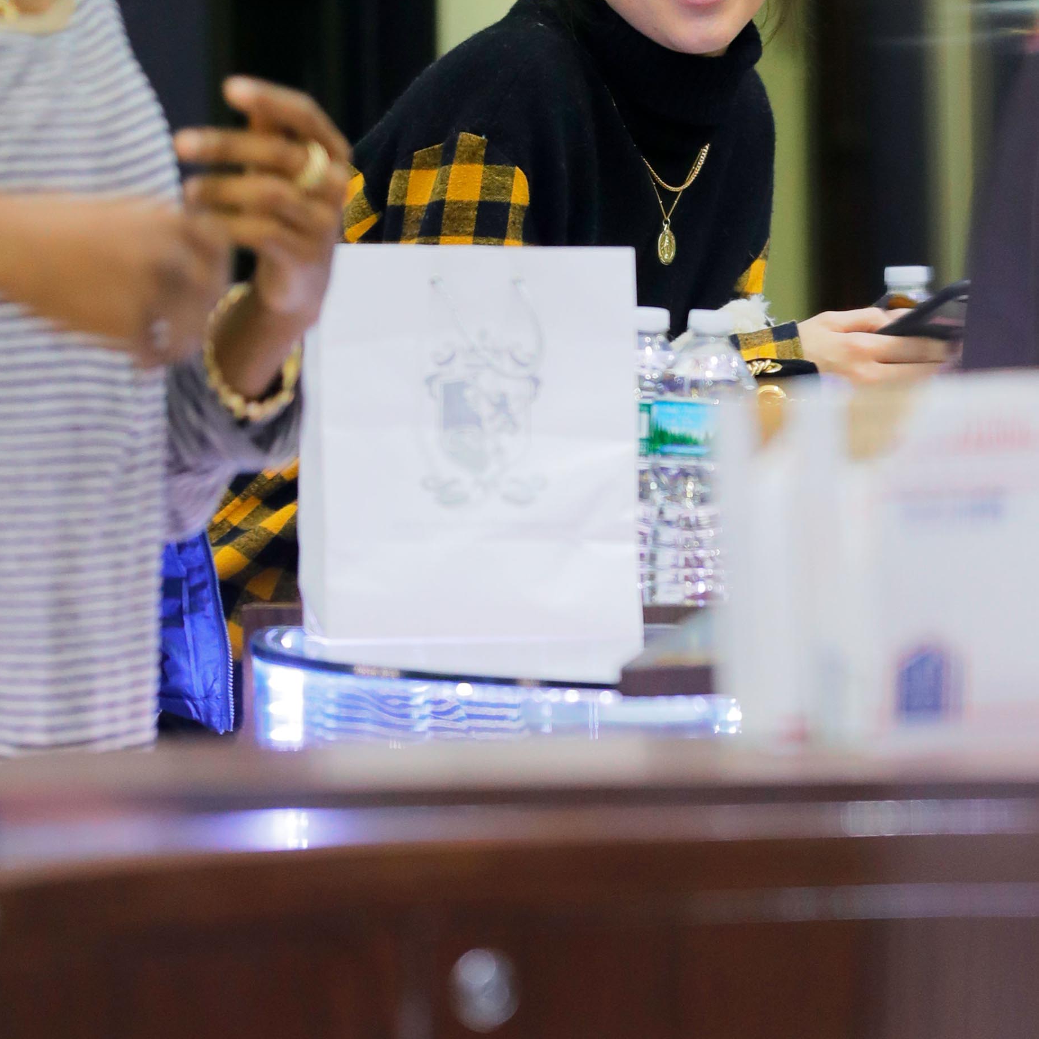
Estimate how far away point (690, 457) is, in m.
5.038
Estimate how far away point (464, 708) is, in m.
4.767
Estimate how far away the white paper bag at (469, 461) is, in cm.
481.2
